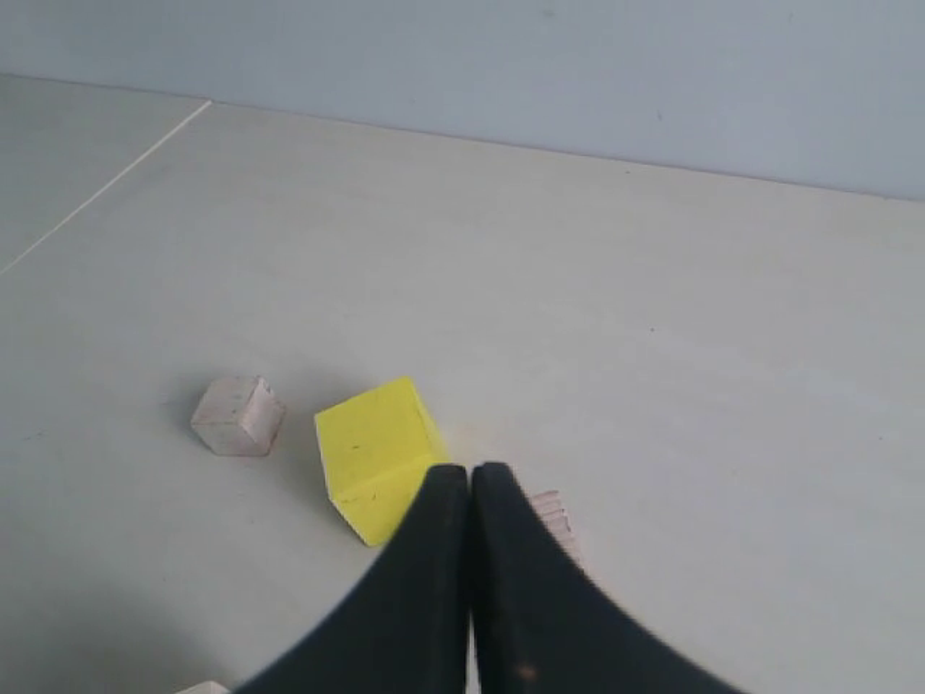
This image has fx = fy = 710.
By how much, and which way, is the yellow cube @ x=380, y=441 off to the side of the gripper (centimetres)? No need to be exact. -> left 4
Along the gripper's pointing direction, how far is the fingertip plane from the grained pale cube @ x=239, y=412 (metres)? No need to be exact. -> 0.32
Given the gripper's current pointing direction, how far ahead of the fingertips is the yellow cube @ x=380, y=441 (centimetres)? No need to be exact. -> 24
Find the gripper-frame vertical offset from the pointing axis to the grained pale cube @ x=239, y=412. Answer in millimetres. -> down 149
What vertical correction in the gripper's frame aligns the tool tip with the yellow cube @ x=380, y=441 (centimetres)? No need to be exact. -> down 13
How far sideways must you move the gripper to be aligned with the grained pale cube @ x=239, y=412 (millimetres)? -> left 144
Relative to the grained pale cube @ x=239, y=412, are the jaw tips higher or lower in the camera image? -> lower
